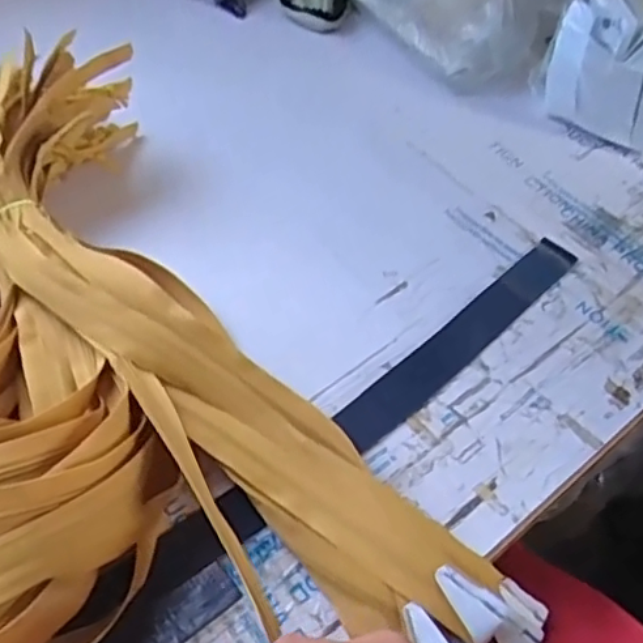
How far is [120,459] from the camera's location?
1.498 ft

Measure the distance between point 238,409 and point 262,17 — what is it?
52.1cm

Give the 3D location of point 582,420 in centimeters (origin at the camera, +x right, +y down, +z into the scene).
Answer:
(20.1, 7.6, 55.8)

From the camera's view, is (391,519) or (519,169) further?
(519,169)

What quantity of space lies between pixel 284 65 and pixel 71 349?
42.1 centimetres

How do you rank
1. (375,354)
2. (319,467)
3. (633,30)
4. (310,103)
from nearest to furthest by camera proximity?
(319,467) < (375,354) < (633,30) < (310,103)

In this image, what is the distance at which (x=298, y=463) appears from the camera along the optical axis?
0.510 meters

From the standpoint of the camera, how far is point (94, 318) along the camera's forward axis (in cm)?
53.6

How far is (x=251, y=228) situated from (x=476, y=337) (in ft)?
0.831

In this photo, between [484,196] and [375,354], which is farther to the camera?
[484,196]

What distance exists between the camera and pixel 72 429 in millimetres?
454

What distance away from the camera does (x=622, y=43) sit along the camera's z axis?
69.3 cm

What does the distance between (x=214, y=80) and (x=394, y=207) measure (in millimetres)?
269

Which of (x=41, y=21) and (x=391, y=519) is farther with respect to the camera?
(x=41, y=21)

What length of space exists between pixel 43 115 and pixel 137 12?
0.300 meters

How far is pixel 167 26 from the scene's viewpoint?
0.877 m

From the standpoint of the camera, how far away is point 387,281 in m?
0.649

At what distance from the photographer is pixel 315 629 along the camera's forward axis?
0.464 m

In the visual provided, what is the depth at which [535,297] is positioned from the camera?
2.047 ft

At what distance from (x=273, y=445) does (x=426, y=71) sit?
18.47 inches

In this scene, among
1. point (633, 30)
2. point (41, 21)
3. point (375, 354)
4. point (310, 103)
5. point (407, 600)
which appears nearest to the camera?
point (407, 600)

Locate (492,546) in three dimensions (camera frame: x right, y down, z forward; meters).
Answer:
(0.117, 0.155, 0.494)

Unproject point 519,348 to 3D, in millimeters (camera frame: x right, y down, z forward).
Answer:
(162, 22, 600)
